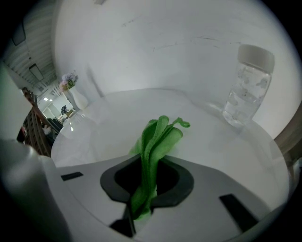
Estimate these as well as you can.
the green cloth at (155, 142) to the spot at (163, 55) dist (centimeters)	28.9
depth reading for the green cloth at (155, 142) (centimeters)	9.4
camera distance the spot at (116, 115) minus the spot at (117, 127) (centimeters)	5.1
lens-to-spot at (163, 55) distance (centimeters)	20.5
distance the spot at (116, 115) to the spot at (106, 137) (centimeters)	9.5
